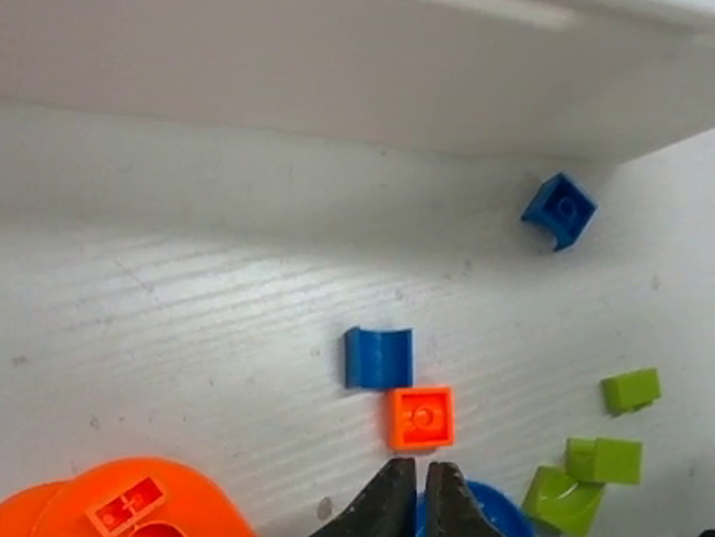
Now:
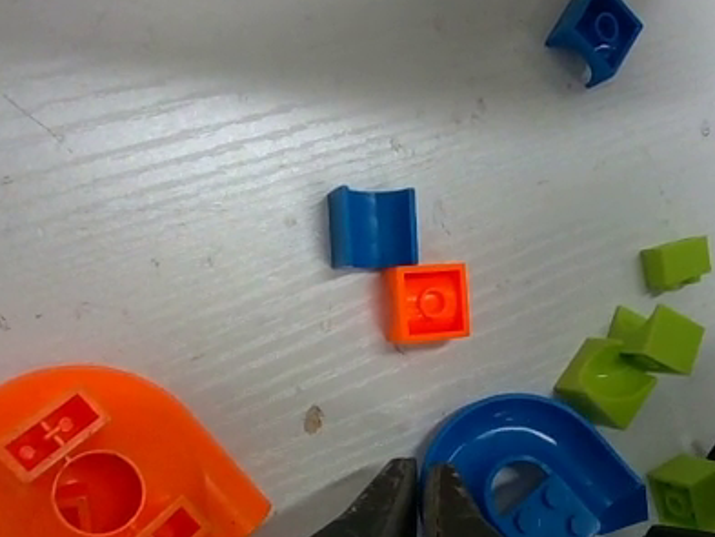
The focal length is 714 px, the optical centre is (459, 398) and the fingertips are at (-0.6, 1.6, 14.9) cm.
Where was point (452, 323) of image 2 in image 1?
[439, 434]
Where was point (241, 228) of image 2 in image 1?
[277, 357]
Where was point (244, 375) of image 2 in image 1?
[272, 470]
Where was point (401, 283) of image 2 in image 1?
[398, 401]
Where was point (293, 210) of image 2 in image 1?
[318, 343]
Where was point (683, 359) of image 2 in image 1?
[632, 472]
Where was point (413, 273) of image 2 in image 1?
[409, 394]
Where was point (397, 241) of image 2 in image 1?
[397, 368]
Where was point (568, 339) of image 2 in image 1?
[538, 451]
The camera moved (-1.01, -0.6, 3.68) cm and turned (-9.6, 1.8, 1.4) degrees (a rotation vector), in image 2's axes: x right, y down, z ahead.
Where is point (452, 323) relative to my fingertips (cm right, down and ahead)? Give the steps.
In image 1: (439, 434)
Lens distortion: small
Corrected for the turn = (439, 434) rotated by (9.6, -1.8, -1.4) degrees = (416, 315)
Disparity in x = 416 - 452 = -36 px
Pixels from centre = 416 - 459 = -43 px
Depth = (focal length × move right - pixels from centre × move ahead) / disparity = (714 × (-1.01) - (-43) × 3.68) / (-36) = (-721.14 - (-158.24)) / (-36) = -562.9 / (-36) = 15.6 cm
Right of the camera = (x - centre x) × depth / focal length = (452 - 459) × 15.6 / 714 = -0.2 cm
Down from the camera = (y - centre y) × depth / focal length = (323 - 398) × 15.6 / 714 = -1.6 cm
From the fingertips = (right, down, depth) - fingertips = (-0.2, -1.6, 15.6) - (-0.6, 1.6, 14.9) = (0.4, -3.2, 0.7) cm
If I closed now, would that point be between the fingertips? no
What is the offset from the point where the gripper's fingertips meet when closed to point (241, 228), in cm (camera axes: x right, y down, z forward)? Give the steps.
In image 1: (277, 357)
Lens distortion: small
Corrected for the turn = (277, 357) rotated by (9.6, -1.8, -1.4) degrees = (246, 239)
Disparity in y = 239 - 228 = 11 px
Pixels from centre = 239 - 398 = -159 px
Depth = (focal length × move down - pixels from centre × move ahead) / disparity = (714 × (-0.6) - (-159) × 3.68) / 11 = (-428.4 - (-585.12)) / 11 = 156.72 / 11 = 14.2 cm
Right of the camera = (x - centre x) × depth / focal length = (241 - 459) × 14.2 / 714 = -4.3 cm
Down from the camera = (y - centre y) × depth / focal length = (228 - 398) × 14.2 / 714 = -3.4 cm
From the fingertips = (right, down, depth) - fingertips = (-4.3, -3.4, 14.2) - (-0.6, 1.6, 14.9) = (-3.7, -5.0, -0.7) cm
If I closed now, would that point be between the fingertips? no
